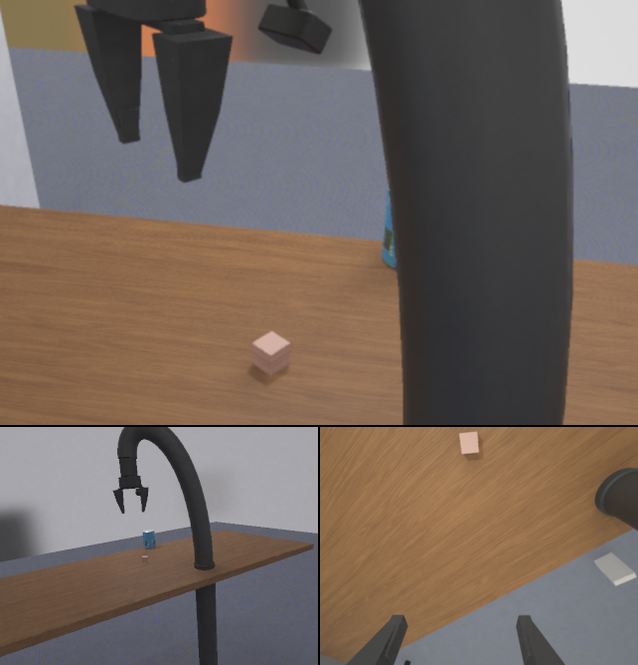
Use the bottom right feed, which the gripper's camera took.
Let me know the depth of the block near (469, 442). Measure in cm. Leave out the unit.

25.6

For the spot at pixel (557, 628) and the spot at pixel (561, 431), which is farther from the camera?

spot at pixel (557, 628)

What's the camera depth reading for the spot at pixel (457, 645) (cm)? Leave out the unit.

225.2

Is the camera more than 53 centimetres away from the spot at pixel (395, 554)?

No

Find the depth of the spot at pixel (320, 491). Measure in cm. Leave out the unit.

32.3

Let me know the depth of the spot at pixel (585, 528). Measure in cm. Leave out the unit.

36.9

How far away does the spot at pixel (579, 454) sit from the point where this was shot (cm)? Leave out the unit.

28.9

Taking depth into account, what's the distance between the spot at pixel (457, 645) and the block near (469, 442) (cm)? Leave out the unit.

252.4

